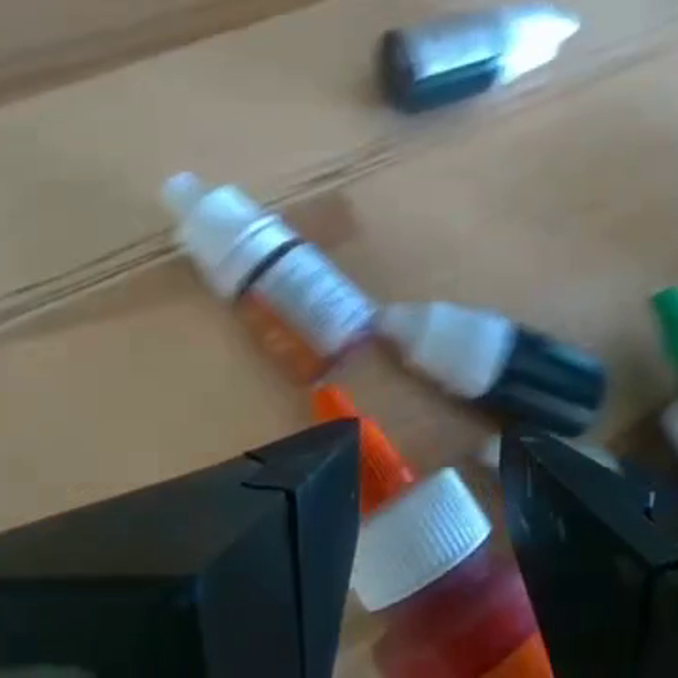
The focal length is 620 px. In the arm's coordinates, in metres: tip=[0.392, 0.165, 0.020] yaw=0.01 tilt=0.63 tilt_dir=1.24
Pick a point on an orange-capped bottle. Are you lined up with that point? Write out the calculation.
Orange-capped bottle: at (417, 537)
Going straight down, the gripper lands at: (403, 454)
Gap right in the image ≈ -0.003 m
Gap up in the image ≈ -0.016 m
Image right, in the arm's axes = (cos(yaw), sin(yaw)) = (cos(0.01), sin(0.01)) = (1.000, 0.010)
Image up, in the arm's axes = (-sin(yaw), cos(yaw)) = (-0.010, 1.000)
Move = gap right × image right + gap up × image up = -0.003 × (1.000, 0.010) + (-0.016) × (-0.010, 1.000) = (-0.003, -0.016) m
New position = tip + move = (0.392, 0.165) + (-0.003, -0.016) = (0.389, 0.149) m
Length of the move = √((-0.003)² + (-0.016)²) = 0.016 m
Lined up (within 0.02 m)? 0.016 < 0.02, so yes
